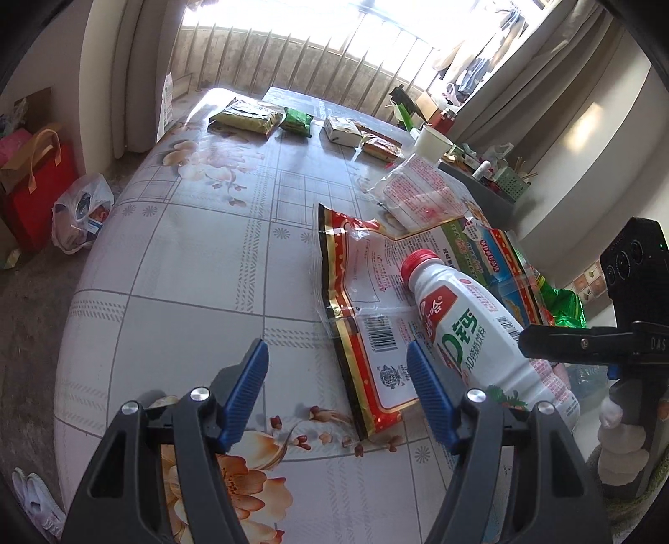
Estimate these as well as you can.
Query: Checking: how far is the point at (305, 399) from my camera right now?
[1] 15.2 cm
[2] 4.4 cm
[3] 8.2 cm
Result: 1
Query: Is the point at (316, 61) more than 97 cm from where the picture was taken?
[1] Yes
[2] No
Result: 1
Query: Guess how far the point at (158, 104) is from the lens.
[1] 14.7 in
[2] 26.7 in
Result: 2
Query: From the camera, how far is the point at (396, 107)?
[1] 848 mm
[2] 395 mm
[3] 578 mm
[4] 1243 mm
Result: 4
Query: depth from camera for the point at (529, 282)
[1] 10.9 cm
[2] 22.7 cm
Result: 2
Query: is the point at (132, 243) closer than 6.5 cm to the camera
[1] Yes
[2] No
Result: 2
